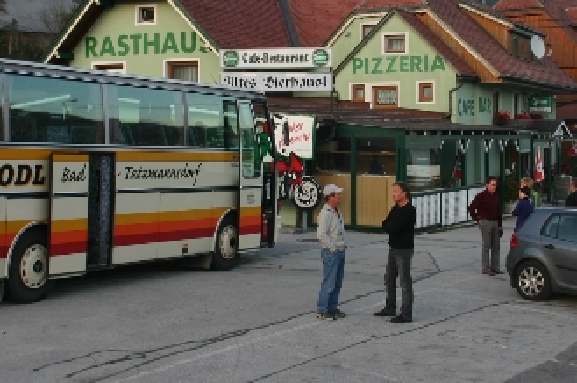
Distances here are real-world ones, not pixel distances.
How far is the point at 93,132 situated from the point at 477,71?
83.4 feet

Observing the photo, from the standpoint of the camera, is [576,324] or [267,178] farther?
[267,178]

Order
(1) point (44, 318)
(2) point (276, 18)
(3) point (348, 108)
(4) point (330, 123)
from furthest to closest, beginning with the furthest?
(2) point (276, 18), (3) point (348, 108), (4) point (330, 123), (1) point (44, 318)

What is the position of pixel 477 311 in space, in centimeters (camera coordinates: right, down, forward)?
(281, 178, 1476)

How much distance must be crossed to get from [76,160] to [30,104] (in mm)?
1124

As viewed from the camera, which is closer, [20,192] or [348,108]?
[20,192]

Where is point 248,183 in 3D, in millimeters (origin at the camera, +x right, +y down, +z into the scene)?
(-775, -156, 18970)

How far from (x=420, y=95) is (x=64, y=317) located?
1034 inches

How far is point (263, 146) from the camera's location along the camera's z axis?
19.4 metres

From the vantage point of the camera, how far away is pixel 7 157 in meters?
13.8

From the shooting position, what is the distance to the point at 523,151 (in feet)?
122

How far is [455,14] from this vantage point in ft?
134

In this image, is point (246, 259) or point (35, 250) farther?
point (246, 259)

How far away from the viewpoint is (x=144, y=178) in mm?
16290

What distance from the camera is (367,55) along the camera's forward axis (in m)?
38.5

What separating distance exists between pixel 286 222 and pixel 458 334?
14343mm

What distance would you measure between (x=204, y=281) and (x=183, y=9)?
68.9 ft

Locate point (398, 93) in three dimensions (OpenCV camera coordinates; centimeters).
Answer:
(430, -379, 3823)

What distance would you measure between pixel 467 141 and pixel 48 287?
797 inches

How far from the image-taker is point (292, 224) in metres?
26.9

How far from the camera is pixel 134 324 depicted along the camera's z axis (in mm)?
12935

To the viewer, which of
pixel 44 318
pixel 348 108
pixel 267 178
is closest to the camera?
pixel 44 318

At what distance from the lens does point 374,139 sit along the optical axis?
89.8ft
